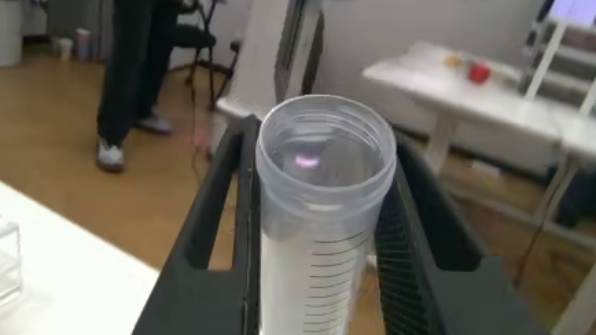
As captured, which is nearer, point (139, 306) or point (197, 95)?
point (139, 306)

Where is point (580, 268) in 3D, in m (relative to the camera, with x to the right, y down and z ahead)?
(1.289, 0.461, 2.091)

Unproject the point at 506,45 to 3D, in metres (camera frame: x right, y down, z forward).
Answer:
(1.276, -0.748, 2.762)

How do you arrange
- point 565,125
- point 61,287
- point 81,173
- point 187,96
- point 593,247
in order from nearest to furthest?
point 61,287, point 565,125, point 81,173, point 593,247, point 187,96

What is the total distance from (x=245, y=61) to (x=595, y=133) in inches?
53.92

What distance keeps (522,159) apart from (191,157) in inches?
87.56

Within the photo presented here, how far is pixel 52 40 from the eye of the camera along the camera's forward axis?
10.003 ft

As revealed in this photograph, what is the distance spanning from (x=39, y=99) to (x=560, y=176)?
2.767 metres

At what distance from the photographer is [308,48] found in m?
2.092

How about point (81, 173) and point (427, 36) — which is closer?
point (81, 173)

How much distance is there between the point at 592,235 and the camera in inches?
96.02

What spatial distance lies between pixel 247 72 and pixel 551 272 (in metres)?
1.619

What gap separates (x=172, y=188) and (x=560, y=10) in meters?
2.173

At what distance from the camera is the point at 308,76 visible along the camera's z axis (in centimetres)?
300.1

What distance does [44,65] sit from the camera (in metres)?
2.861

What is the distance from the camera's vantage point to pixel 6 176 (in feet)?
5.597

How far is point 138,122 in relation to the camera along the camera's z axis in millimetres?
2343

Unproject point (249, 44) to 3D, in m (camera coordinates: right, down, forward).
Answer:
(-0.220, -0.552, 1.980)

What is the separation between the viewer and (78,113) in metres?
2.333

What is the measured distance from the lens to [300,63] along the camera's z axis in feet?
6.746

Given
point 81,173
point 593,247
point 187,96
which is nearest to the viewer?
point 81,173

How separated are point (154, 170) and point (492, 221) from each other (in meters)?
1.691

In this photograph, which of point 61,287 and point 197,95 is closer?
point 61,287
